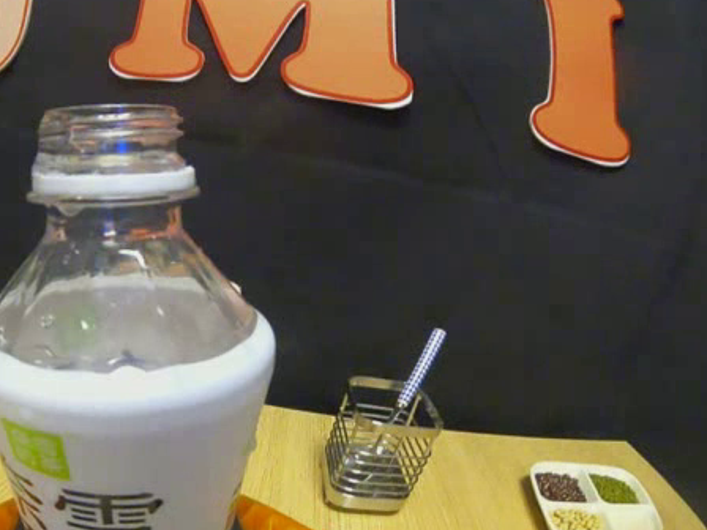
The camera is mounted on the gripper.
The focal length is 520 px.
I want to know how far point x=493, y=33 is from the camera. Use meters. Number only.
0.529
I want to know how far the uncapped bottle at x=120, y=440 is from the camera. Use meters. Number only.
0.070
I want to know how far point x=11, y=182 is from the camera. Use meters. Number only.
0.526
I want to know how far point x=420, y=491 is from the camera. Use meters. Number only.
0.392
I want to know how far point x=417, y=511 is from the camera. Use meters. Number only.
0.365
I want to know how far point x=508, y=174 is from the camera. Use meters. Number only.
0.549
